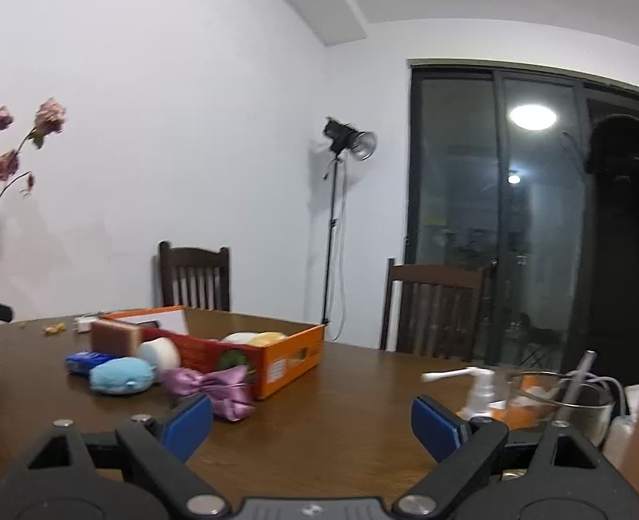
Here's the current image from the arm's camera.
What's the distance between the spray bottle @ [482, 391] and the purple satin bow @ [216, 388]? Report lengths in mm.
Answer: 272 mm
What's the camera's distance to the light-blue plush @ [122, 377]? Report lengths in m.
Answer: 0.375 m
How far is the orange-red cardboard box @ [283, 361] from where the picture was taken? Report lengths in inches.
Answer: 18.7 in
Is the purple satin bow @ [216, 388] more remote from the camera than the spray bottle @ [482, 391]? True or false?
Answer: true
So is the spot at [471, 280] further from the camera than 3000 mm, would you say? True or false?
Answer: false
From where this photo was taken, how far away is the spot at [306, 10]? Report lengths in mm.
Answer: 1935 mm
